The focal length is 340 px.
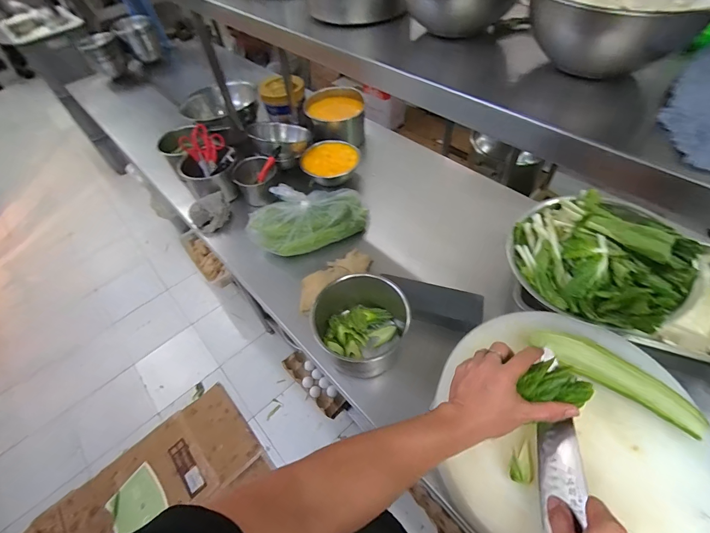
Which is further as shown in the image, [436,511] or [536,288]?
[436,511]

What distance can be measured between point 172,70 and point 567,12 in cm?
234.6

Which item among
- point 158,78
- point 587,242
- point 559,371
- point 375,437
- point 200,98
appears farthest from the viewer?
point 158,78

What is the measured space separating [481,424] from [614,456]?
0.671ft

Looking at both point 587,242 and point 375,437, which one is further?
point 587,242

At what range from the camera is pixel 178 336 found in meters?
1.786

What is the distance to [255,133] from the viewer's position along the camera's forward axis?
3.327 ft

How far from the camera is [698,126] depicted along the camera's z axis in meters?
0.276

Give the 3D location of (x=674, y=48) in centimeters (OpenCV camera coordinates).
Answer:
(28.7, -19.6, 30.5)

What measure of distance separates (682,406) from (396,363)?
424 mm

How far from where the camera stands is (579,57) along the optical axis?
1.101ft

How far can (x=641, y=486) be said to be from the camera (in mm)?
427

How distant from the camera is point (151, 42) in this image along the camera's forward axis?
70.57 inches

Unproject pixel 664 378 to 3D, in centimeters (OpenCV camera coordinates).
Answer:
(46.3, 16.7, 50.7)

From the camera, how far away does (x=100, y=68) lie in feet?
5.270

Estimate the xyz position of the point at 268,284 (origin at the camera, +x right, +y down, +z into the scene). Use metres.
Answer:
(-0.250, 0.053, 0.978)

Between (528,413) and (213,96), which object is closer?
(528,413)

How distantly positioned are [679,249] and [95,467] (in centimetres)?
207.0

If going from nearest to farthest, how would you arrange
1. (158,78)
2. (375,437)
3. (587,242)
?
(375,437)
(587,242)
(158,78)

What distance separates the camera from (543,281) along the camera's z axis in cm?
63.9

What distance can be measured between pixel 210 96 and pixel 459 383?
48.62 inches

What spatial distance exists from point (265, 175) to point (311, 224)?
26.2 cm

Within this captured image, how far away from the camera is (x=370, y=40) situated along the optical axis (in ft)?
1.730
